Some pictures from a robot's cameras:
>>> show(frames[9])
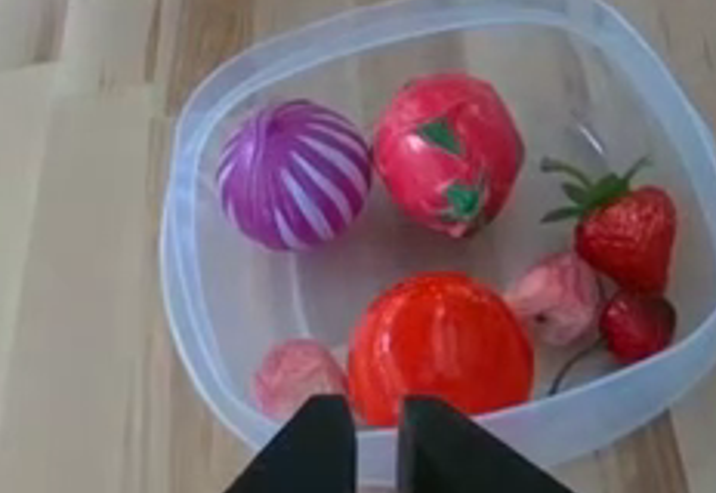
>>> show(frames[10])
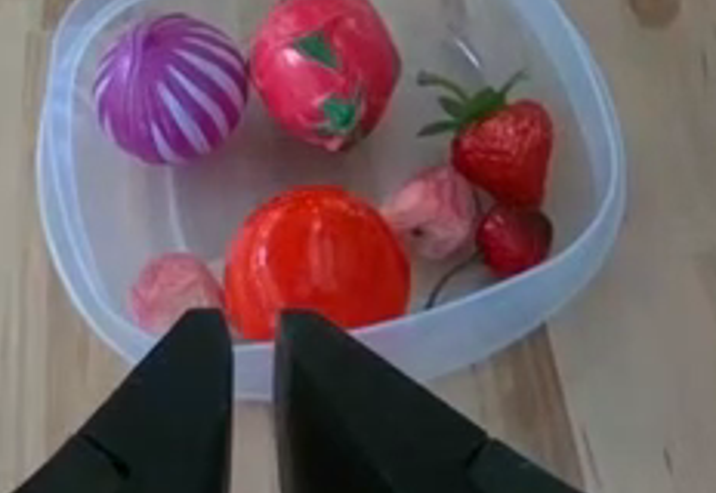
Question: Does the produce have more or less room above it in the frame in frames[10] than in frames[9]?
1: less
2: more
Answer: 1

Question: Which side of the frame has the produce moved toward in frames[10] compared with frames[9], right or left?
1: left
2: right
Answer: 1

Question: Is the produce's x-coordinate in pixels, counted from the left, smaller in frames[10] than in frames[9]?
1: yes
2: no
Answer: 1

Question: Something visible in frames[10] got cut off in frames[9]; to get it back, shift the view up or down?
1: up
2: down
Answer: 2

